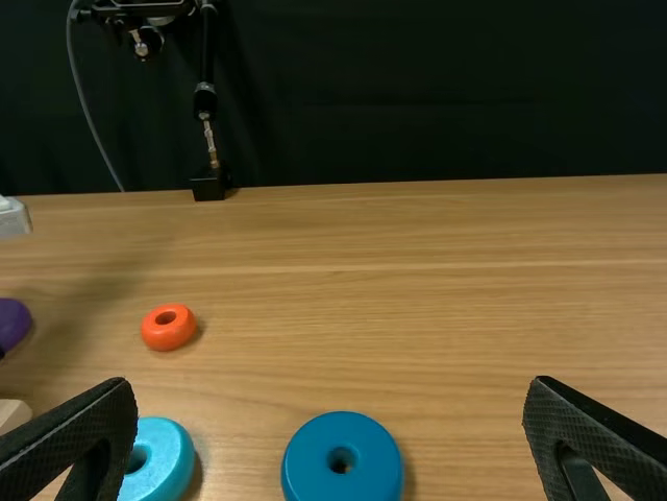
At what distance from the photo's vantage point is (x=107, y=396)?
8.5 cm

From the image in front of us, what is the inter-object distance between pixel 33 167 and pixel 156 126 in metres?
0.27

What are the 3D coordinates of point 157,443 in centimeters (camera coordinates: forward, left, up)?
(23.6, 10.0, -11.2)

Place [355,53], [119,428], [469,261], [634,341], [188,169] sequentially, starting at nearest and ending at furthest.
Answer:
[119,428] < [634,341] < [469,261] < [355,53] < [188,169]

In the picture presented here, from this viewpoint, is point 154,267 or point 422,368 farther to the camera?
point 154,267

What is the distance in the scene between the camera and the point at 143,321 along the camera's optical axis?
33.6 centimetres

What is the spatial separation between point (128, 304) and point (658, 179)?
0.70 meters

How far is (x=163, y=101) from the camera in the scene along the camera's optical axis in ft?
2.21

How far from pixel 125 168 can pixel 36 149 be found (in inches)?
6.55

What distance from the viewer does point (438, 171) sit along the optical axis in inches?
27.43

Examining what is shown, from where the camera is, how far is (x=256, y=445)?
0.833 feet

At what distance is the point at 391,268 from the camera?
412 millimetres

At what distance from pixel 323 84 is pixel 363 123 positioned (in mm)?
90

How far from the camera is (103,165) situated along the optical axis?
743 mm

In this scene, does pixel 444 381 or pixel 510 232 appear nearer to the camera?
pixel 444 381

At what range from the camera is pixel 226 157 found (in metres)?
0.73

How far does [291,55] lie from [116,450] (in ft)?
2.13

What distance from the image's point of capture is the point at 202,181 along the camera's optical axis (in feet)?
1.92

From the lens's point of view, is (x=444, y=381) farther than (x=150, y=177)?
No

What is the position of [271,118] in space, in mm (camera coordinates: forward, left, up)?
(685, 94, 227)

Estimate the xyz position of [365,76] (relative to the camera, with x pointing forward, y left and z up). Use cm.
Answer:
(63.4, -6.0, 27.6)

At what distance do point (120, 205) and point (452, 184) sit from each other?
0.49 metres

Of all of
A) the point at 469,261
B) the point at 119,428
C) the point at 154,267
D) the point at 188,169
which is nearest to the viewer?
the point at 119,428
